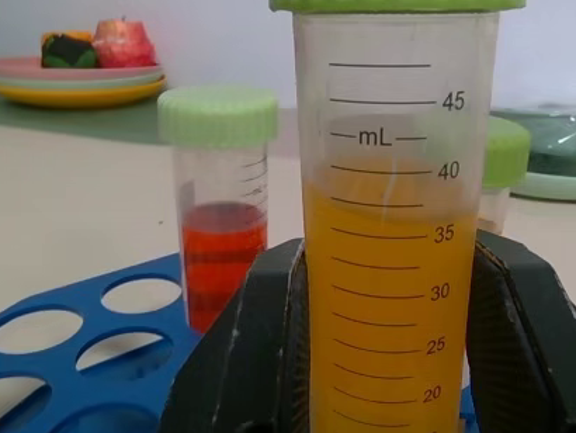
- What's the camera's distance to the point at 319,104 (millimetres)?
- 78mm.
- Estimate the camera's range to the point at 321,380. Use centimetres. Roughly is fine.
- 9cm.
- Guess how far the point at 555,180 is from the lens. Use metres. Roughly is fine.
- 0.40m.
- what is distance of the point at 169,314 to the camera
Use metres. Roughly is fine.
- 0.20m.
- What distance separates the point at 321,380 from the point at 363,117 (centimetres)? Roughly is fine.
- 5cm.
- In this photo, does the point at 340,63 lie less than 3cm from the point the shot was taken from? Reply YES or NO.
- NO.
